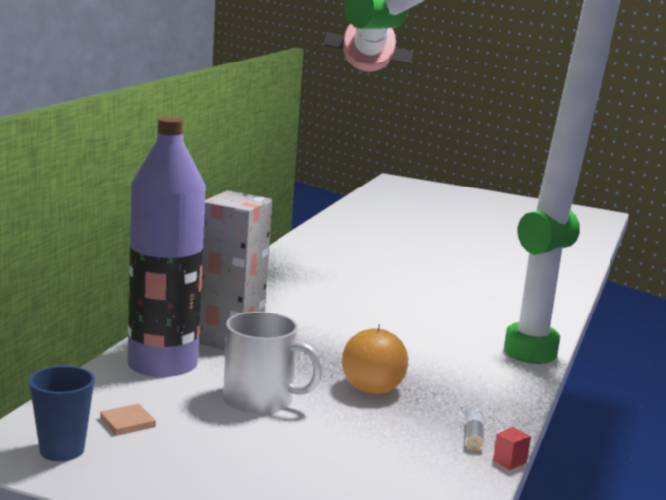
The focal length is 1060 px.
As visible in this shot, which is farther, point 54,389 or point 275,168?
point 275,168

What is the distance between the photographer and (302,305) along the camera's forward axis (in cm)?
156.9

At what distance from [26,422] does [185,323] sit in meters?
0.22

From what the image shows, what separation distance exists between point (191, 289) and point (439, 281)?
554 mm

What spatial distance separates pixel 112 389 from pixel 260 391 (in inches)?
7.15

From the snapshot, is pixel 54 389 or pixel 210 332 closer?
pixel 54 389

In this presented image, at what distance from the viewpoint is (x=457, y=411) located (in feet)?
4.17

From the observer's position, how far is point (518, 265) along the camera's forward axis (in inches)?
72.03

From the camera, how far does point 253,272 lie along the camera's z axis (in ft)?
4.50

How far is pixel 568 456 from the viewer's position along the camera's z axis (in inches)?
99.00

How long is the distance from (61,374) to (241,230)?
315mm

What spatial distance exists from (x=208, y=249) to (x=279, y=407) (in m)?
0.24

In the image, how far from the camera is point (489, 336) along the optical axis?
1.51 meters

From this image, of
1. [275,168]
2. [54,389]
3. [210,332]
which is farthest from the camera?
[275,168]

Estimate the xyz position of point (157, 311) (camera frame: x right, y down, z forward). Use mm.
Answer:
(-211, 73, 1273)

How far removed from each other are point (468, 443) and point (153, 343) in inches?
15.71

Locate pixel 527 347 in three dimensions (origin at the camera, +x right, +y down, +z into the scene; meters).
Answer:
(0.263, 0.132, 1.417)

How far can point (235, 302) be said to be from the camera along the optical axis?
4.481 ft

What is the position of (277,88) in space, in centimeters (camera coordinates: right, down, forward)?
(-12.1, -34.8, 228.7)

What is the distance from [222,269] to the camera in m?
1.36

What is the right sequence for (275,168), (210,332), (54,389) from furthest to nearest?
(275,168), (210,332), (54,389)

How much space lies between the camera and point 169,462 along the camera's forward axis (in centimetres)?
110.8
